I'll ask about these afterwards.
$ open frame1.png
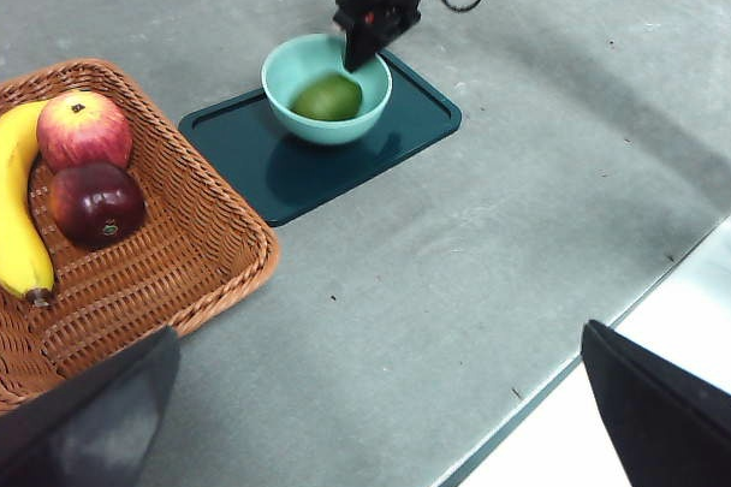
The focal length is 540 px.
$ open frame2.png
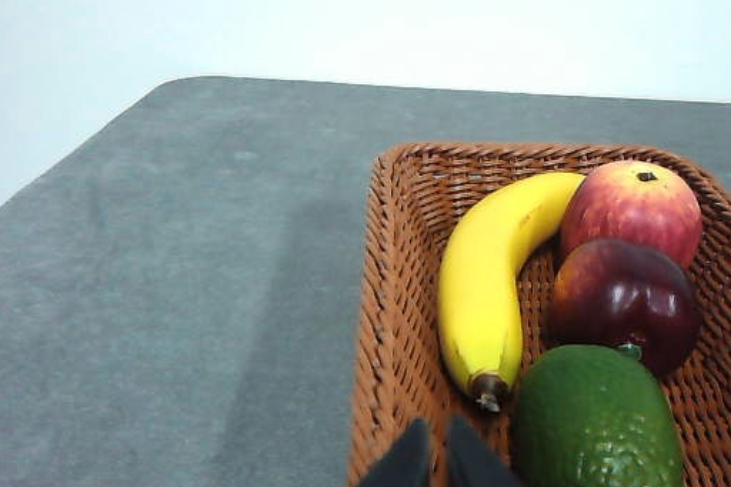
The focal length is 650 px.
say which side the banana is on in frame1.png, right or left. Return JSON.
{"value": "left"}
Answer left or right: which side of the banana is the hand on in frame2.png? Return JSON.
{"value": "left"}
